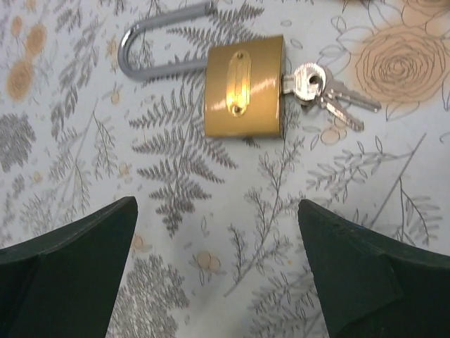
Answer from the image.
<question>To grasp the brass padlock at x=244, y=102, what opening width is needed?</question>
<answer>4.4 cm</answer>
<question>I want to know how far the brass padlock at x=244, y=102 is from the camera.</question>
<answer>15.3 cm</answer>
